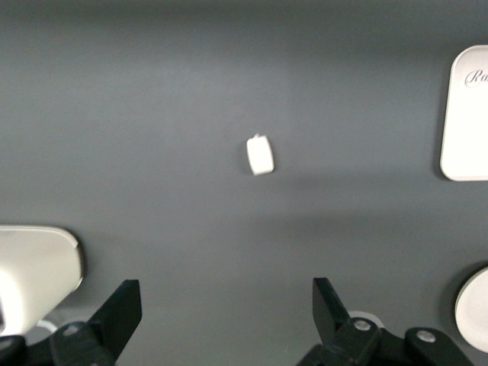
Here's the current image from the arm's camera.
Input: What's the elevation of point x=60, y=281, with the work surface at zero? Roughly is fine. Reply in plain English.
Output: It's 8 cm up.
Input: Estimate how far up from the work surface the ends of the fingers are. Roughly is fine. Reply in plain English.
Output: The drop is 38 cm.
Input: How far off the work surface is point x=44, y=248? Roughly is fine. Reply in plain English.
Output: It's 7 cm up.
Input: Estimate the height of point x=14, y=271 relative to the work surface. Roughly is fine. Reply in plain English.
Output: Its height is 15 cm.
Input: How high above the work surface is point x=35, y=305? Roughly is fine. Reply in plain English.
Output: Its height is 13 cm.
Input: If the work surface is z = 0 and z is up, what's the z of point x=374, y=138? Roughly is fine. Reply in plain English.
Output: It's 0 cm up.
